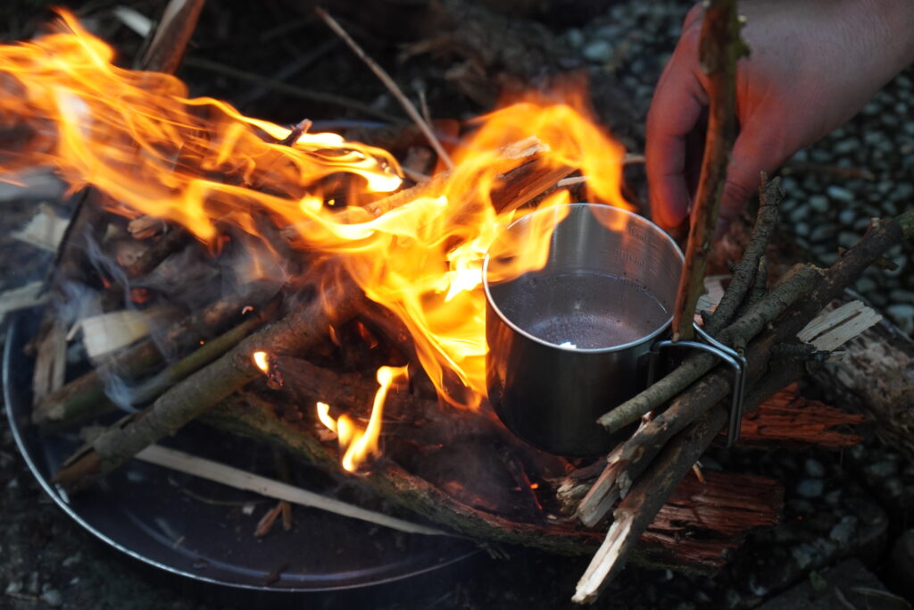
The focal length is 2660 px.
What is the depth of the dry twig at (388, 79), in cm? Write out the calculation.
Edges: (319, 6), (453, 165)
Actual span ≈ 10.0 cm
Span in the image = √((453 − 319)² + (165 − 6)²) = 208 px
Depth = focal length × actual span ÷ span in the image = 2660 × 10.0 ÷ 208 = 127.9 cm
